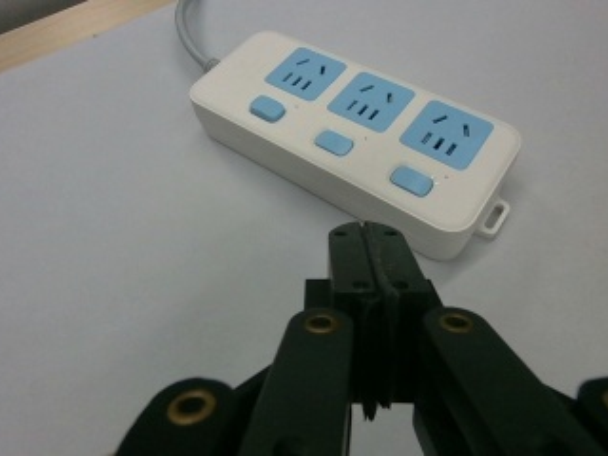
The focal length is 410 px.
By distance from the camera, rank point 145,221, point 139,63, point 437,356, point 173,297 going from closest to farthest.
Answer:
1. point 437,356
2. point 173,297
3. point 145,221
4. point 139,63

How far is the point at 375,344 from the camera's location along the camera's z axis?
81 millimetres

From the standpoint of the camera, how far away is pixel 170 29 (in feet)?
1.032

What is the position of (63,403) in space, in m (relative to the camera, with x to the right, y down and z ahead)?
(-0.101, 0.074, 0.178)

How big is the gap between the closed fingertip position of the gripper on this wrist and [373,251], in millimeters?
10

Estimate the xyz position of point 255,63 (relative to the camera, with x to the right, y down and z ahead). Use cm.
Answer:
(-2.7, -9.4, 23.5)

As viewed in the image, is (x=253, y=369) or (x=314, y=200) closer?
(x=253, y=369)

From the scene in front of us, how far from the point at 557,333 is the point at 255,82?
191mm

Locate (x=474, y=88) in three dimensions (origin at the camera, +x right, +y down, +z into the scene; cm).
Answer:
(10.5, -8.6, 24.7)

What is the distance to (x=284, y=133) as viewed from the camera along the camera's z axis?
0.205 m

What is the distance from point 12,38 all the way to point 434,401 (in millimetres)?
461

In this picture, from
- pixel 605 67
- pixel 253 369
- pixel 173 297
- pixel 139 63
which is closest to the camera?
pixel 253 369

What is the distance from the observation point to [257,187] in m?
0.226

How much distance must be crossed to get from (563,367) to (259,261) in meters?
0.139

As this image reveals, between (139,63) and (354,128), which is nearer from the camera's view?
(354,128)

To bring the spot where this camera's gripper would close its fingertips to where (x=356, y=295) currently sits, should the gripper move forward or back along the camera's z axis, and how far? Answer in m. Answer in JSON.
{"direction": "back", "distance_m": 0.030}

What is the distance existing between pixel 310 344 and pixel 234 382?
0.391 ft

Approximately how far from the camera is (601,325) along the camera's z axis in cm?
16.6

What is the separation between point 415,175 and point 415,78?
106mm

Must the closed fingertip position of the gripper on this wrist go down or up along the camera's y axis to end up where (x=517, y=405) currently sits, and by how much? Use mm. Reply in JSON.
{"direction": "down", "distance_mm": 17}

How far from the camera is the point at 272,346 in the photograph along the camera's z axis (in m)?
0.179

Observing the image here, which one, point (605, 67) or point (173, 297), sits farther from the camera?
point (605, 67)

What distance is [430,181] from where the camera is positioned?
0.586 feet

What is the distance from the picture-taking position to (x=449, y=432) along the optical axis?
0.205ft

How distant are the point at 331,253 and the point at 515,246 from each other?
0.430 ft

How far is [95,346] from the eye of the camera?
0.189m

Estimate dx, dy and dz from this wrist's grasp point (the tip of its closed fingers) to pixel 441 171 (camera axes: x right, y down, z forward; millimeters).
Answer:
(45, -32, 69)
